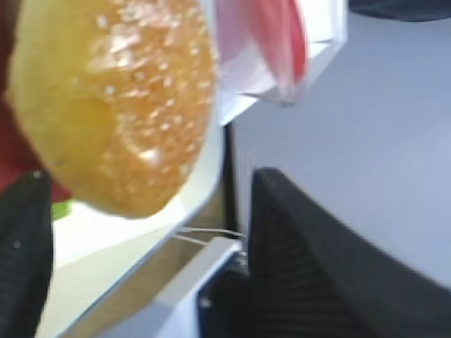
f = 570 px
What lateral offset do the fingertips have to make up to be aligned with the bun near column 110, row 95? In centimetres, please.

left by 1.0 centimetres

